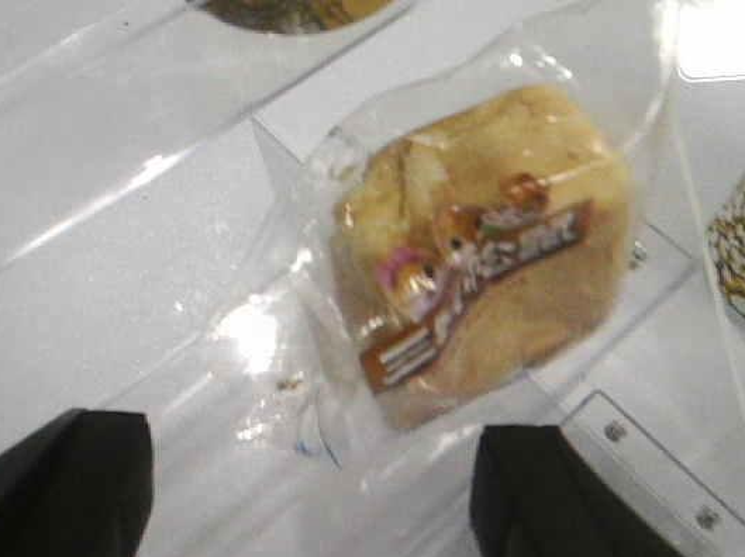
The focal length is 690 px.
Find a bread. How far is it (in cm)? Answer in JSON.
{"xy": [480, 238], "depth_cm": 14.7}
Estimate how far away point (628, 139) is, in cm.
38.3
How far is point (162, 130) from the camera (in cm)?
39.5
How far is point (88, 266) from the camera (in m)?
0.353
